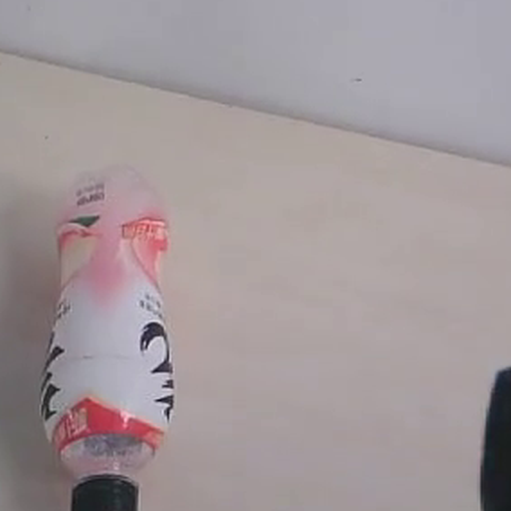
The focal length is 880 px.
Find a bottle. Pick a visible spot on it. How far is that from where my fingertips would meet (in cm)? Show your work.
Where the fingertips would meet: at (226, 432), depth ≈ 12.0 cm
Bottle: at (112, 346), depth ≈ 44.2 cm
Forward = object depth − fingertip depth = 44.2 − 12.0 = 32.2 cm
Right of the fingertips ≈ -5.3 cm
Down from the fingertips ≈ 4.8 cm
Distance = √(forward² + right² + down²) = √(32.2² + (-5.3)² + 4.8²) = 33.0 cm
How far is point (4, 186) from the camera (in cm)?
60.2
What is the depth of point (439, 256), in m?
0.574
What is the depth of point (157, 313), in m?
0.473
